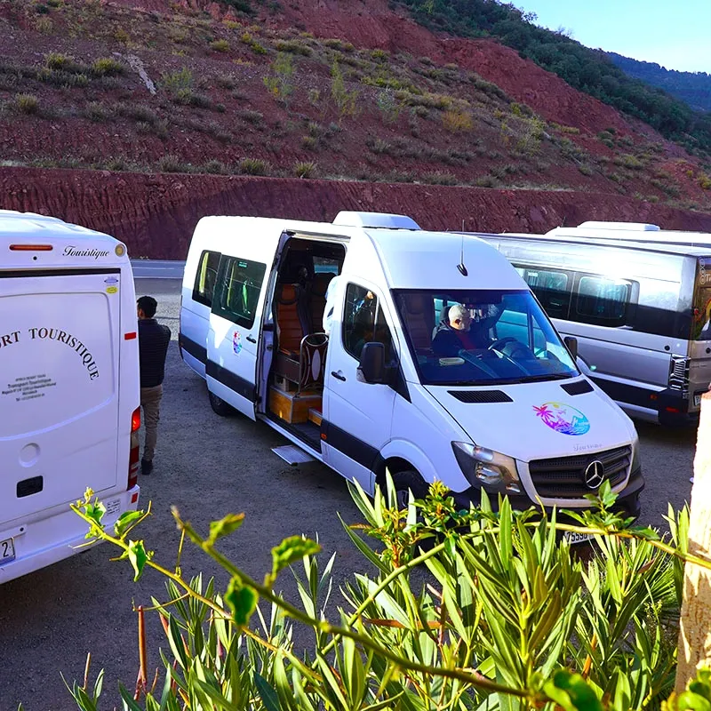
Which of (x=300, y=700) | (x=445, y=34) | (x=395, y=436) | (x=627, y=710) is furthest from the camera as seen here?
(x=445, y=34)

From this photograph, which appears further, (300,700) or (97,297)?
(97,297)

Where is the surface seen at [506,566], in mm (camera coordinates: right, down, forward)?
(430, 602, 2129)

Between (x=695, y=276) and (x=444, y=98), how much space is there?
4895cm

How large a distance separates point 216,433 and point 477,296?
3.84 metres

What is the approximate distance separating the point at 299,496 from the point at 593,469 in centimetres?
284

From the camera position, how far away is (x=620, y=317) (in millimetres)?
10281

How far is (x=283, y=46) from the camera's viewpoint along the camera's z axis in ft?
182

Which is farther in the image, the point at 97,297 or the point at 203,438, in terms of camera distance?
the point at 203,438

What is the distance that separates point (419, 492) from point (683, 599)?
398cm

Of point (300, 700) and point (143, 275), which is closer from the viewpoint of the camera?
point (300, 700)

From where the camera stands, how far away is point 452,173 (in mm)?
45781

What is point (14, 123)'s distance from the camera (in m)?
34.7

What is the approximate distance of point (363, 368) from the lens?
622cm

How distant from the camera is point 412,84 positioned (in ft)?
191

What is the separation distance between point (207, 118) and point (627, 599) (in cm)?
4150

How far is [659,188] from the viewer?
185 feet

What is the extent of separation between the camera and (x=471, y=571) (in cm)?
255

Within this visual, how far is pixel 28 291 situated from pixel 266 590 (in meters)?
4.14

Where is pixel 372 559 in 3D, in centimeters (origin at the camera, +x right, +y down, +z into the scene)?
(6, 70, 256)

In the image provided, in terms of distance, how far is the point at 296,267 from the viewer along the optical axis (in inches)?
372

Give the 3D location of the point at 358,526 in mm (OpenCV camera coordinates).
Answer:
(12, 636, 2773)

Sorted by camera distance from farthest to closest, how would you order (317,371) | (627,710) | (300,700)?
1. (317,371)
2. (300,700)
3. (627,710)
